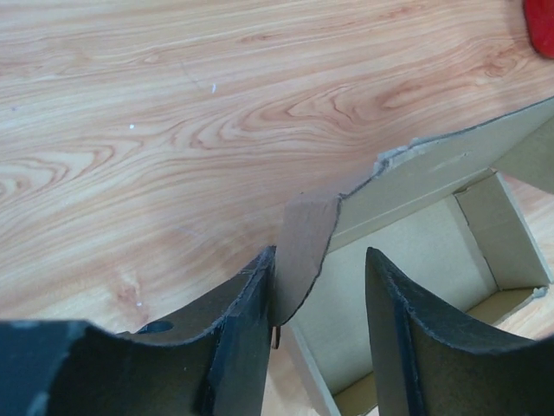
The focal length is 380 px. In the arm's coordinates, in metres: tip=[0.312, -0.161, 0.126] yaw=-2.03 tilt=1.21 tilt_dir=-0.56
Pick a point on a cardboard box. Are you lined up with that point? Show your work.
Cardboard box: at (492, 270)
Spot straight below the gripper: (278, 286)
Error right in the image ≈ 0.177 m
Error up in the image ≈ 0.018 m
Image right, in the arm's axes = (cos(yaw), sin(yaw)) = (cos(-2.03), sin(-2.03)) = (-0.443, -0.896)
Image up, in the arm's axes = (-sin(yaw), cos(yaw)) = (0.896, -0.443)
Move = error right · image right + error up · image up = 0.177 · (-0.443, -0.896) + 0.018 · (0.896, -0.443) = (-0.062, -0.167) m
New position = tip + move = (0.312, -0.161) + (-0.062, -0.167) = (0.250, -0.328) m
Length of the move = √((-0.062)² + (-0.167)²) = 0.178 m
Lined up (within 0.02 m)? 0.178 ≥ 0.02, so no
